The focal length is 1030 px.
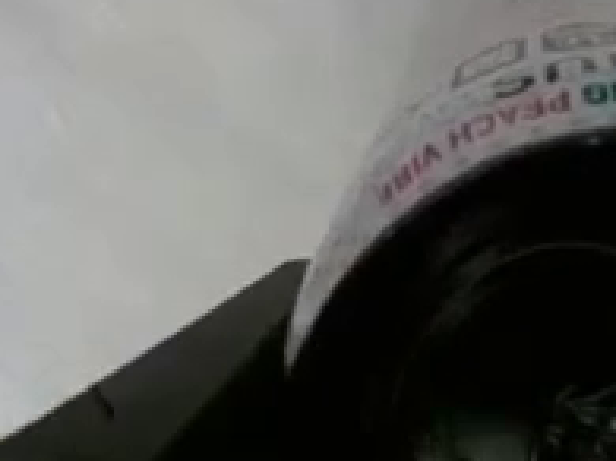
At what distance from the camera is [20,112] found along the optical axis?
9.96 inches

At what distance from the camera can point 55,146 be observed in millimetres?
254

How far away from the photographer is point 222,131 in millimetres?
243

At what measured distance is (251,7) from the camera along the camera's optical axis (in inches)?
9.13

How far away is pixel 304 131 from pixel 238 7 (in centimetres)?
3.1

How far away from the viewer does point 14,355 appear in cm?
27.6

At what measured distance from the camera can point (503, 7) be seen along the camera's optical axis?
218 millimetres

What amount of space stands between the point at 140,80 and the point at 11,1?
0.03 metres

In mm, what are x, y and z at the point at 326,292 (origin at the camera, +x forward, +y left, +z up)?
(85, -2, -5)

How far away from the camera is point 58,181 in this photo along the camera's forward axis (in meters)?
0.26

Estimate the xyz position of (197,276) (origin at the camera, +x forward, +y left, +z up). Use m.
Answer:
(0.258, 0.025, -0.010)

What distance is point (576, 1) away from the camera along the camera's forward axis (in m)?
0.21

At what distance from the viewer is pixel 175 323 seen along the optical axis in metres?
0.26

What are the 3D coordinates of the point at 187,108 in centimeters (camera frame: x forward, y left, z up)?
(24.4, 2.6, 2.8)
